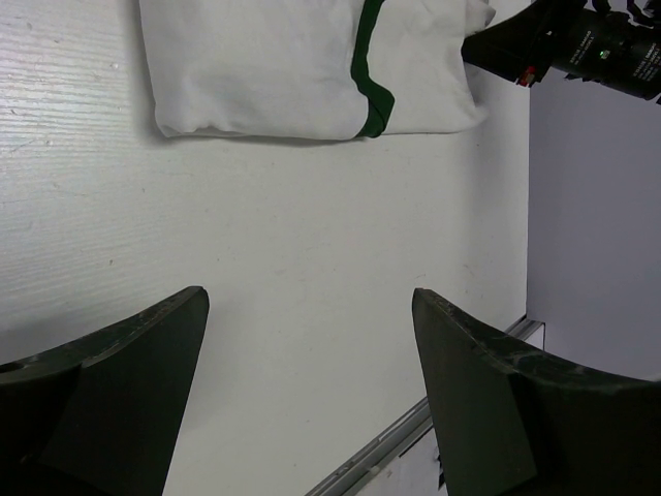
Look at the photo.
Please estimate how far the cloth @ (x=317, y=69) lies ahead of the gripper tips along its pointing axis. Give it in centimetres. 19.0 centimeters
